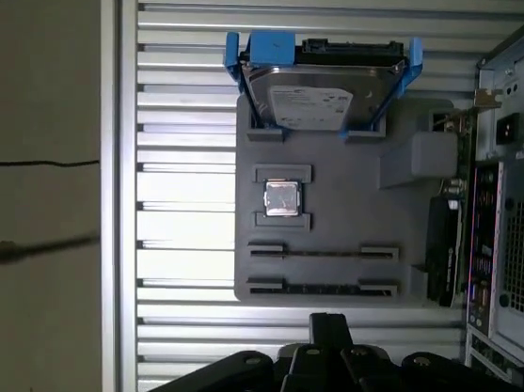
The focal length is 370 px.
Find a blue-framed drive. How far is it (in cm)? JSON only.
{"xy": [314, 86], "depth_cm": 24.5}
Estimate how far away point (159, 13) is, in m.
0.368
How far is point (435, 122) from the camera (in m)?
0.337
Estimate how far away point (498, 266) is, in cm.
32.3
